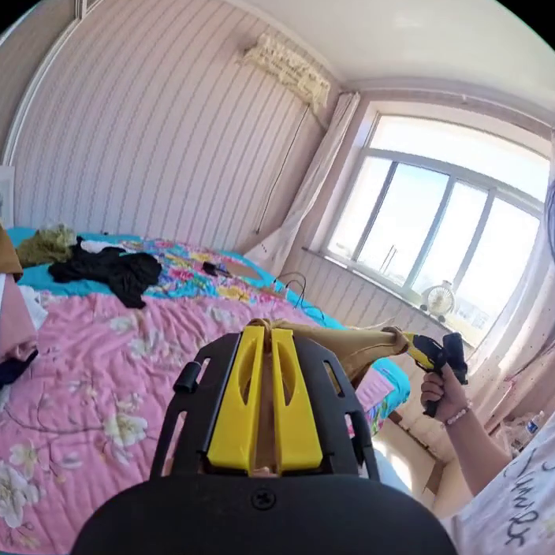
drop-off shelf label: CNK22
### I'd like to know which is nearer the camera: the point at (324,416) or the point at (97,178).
the point at (324,416)

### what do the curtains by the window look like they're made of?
they look like thin fabric.

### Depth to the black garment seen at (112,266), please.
approximately 899 mm

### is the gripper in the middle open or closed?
it's mostly closed, pinching some tan fabric.

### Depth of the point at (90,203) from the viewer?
approximately 1296 mm

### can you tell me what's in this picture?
a gripper with yellow jaws is over a bed with floral bedding and scattered clothes, in a bright room with a big window, while someone's hand holds another yellow and black tool on the right.

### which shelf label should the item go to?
CNK22

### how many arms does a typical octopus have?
eight

